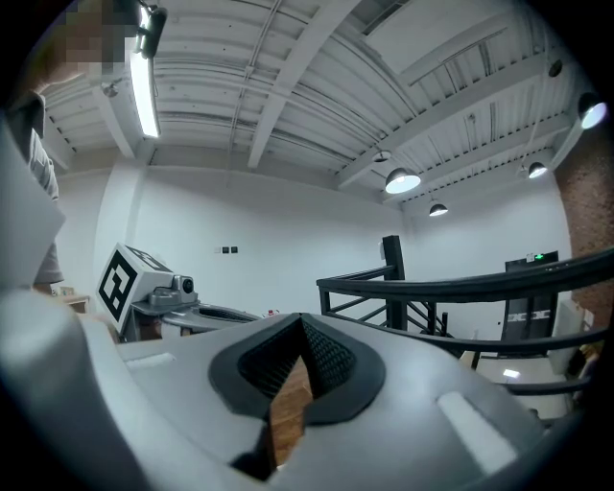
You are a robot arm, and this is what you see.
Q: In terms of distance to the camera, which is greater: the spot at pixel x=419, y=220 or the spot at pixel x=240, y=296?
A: spot at pixel x=419, y=220
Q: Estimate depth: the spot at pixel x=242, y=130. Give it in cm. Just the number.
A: 173
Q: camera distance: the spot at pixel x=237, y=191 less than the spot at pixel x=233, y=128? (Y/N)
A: N
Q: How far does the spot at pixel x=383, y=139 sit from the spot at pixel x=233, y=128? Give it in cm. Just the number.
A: 241
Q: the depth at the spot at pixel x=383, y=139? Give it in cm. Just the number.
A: 203
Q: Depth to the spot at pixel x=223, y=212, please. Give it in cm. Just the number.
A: 197
